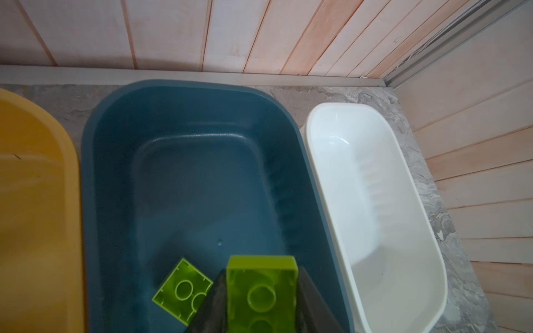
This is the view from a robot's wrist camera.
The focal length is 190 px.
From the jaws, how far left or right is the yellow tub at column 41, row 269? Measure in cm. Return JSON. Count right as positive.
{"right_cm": -15.4}
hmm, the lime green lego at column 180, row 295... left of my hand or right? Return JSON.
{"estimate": "left"}
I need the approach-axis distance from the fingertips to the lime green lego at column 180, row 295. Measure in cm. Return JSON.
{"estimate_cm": 2.4}
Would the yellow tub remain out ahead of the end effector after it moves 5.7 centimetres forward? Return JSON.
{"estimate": false}
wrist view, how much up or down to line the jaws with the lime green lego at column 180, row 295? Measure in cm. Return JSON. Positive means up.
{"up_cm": -5.6}
